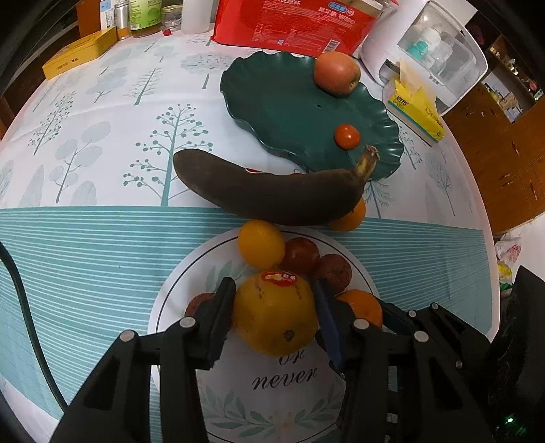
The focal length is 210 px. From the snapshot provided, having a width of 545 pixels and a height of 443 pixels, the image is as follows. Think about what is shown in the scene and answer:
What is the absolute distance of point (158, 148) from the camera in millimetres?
167

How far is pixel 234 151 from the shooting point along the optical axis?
18.5 cm

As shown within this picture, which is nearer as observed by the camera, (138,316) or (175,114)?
(138,316)

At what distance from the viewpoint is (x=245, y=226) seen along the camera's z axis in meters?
0.141

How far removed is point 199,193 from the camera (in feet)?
0.490

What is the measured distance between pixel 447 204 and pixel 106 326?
1.558ft

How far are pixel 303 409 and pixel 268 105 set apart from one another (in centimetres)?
30.9

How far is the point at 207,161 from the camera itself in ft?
0.463

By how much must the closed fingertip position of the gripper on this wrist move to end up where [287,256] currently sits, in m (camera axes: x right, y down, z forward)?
(0.012, -0.017, 0.015)

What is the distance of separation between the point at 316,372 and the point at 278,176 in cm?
15.6

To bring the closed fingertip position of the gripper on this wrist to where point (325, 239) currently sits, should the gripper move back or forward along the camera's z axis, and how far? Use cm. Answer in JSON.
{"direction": "forward", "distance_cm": 4.9}

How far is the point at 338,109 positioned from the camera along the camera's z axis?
0.245m

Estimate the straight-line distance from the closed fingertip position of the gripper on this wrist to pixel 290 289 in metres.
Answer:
0.024

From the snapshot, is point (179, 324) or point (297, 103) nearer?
point (179, 324)

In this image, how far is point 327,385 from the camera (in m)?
0.138

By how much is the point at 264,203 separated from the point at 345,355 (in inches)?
3.91

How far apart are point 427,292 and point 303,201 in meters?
0.208

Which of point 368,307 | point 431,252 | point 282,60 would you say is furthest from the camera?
point 282,60

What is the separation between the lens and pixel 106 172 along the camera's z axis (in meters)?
0.146

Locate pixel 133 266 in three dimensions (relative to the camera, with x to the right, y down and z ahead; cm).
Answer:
(-10.5, 2.7, 13.2)

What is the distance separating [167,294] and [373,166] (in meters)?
0.169

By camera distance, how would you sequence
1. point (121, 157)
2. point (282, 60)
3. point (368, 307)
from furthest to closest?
point (282, 60) → point (121, 157) → point (368, 307)

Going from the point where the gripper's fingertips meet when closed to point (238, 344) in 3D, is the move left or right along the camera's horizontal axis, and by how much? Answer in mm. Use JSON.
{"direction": "left", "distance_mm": 23}

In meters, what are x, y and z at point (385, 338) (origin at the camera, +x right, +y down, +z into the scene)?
(0.047, 0.045, 0.069)

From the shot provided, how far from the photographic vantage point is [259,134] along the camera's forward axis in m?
0.168

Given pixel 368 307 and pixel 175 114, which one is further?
pixel 175 114

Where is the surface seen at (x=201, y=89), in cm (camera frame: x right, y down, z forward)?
(-8.6, -17.4, 20.5)
